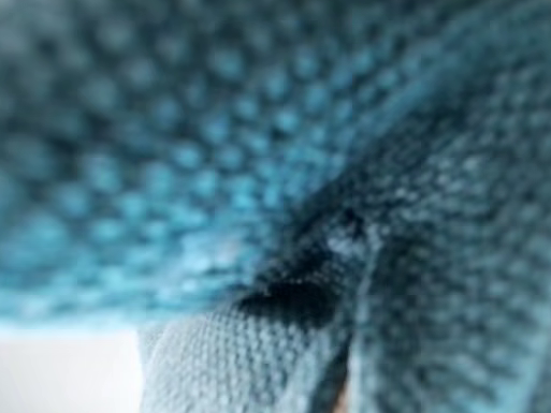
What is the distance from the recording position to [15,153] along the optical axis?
0.197ft

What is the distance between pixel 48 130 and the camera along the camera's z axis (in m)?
0.061

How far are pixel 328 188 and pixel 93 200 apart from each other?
45 millimetres

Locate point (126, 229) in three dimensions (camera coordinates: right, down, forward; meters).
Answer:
(-0.030, 0.005, 0.068)

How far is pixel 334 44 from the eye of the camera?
0.061 metres

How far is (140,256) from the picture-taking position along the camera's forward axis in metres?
0.071

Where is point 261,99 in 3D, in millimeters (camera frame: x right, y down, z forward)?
(-2, -19, 62)

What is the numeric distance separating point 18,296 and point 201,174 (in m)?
0.041

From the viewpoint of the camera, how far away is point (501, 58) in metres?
0.074

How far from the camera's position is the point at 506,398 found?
0.058 metres

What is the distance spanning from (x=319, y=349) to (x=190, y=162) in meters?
0.046

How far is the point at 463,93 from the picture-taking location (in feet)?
0.241

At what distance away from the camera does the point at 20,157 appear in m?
0.060

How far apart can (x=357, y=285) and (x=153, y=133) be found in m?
0.049

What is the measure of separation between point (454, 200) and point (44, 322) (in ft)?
0.273

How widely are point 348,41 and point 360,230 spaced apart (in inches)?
1.35

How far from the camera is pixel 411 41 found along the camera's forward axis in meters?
0.063

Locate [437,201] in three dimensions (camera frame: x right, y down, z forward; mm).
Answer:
(31, -1, 66)
